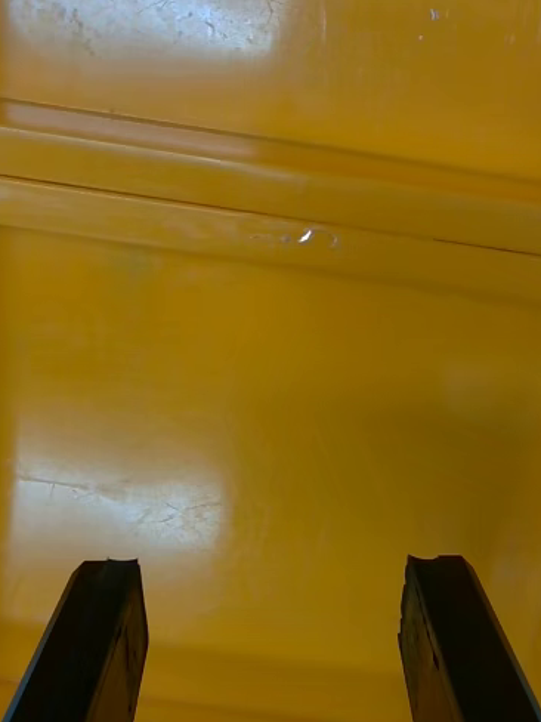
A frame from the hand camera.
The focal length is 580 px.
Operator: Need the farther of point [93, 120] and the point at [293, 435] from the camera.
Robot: the point at [293, 435]
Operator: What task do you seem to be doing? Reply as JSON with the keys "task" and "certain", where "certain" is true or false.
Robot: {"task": "unclear; the open gripper is facing a glossy yellow surface, with nothing held", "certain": false}
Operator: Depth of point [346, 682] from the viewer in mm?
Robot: 329 mm
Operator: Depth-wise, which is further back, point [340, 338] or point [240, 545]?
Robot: point [240, 545]
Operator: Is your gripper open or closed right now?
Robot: It is open, with a wide gap between the fingers.
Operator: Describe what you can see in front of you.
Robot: A glossy yellow-orange surface fills the view, with raised ridges running across its upper part and some scratches, scuffs and patches of reflected light. Two dark gripper fingers reach in from the bottom corners. No separate loose object is plainly visible.
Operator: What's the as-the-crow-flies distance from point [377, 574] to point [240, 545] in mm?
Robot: 71 mm
